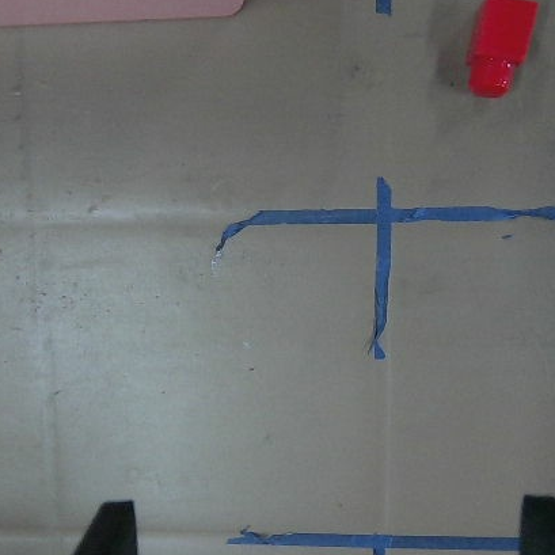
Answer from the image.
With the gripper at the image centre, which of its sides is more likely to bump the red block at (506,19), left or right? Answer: Right
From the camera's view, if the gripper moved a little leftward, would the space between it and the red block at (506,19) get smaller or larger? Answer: Larger
